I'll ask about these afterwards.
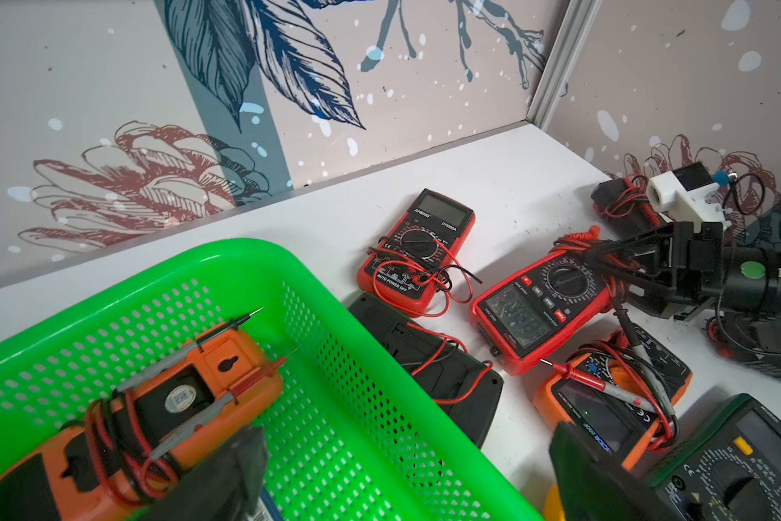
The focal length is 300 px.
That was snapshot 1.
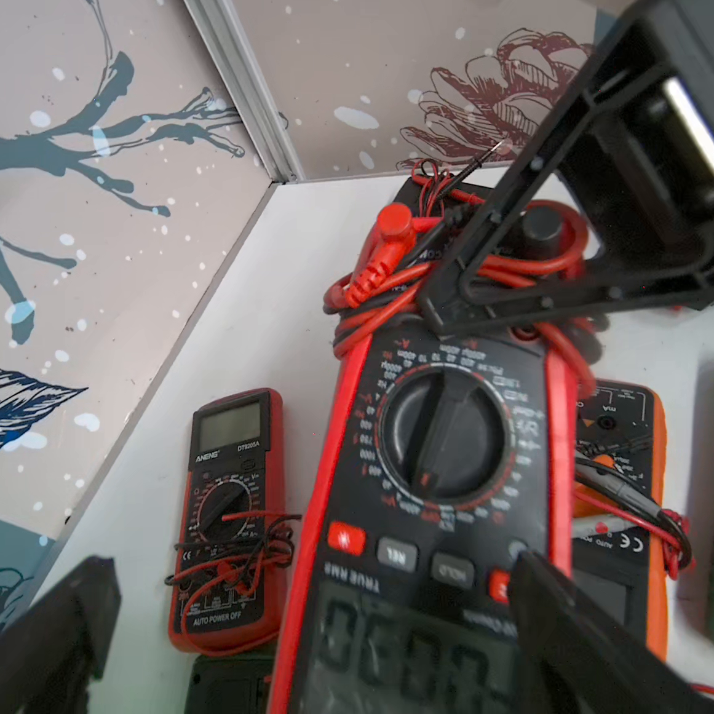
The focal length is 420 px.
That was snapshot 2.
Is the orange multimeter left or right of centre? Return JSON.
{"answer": "right"}
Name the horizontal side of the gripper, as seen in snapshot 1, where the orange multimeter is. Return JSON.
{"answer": "right"}
